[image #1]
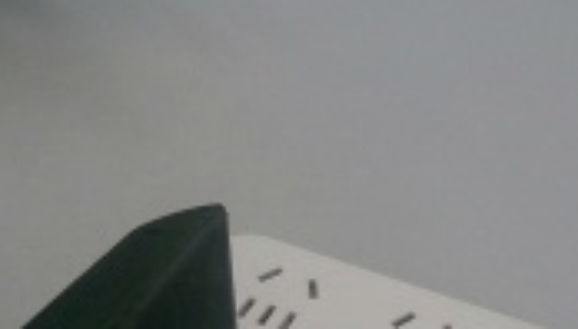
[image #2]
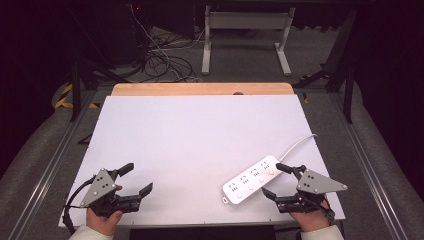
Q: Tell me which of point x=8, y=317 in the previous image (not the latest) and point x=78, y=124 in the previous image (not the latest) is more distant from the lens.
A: point x=78, y=124 in the previous image (not the latest)
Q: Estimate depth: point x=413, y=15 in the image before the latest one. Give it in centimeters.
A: 43.5 centimetres
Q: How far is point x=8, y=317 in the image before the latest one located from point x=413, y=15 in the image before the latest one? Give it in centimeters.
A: 28.5 centimetres
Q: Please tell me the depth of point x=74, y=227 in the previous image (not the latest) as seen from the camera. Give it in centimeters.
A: 28.1 centimetres
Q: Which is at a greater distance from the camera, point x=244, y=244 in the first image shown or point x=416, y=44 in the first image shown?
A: point x=416, y=44 in the first image shown
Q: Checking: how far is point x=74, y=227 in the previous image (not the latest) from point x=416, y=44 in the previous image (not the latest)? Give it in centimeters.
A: 21.2 centimetres
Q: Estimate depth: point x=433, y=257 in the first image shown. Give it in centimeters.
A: 26.4 centimetres
